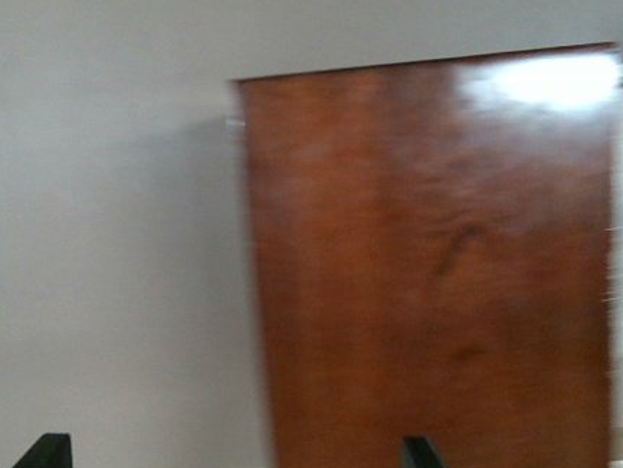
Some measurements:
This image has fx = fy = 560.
**Distance of the box seen at (432, 282) from the lens in cm? Reply in plain English.**
That's 40.3 cm.

**What's the distance from my viewpoint to pixel (360, 409) in cm? Reply in plain English.**
Looks like 41.4 cm.

**please estimate depth for pixel (361, 259)
(Unit: cm) Reply in plain English.**
I'd say 39.9 cm.

**Of pixel (17, 115) and pixel (584, 467), which one is farther from the camera? Reply in plain English.**
Pixel (17, 115) is deeper.

**Find the depth of pixel (494, 425). (Unit: cm) Reply in plain English.**
41.9 cm or so.

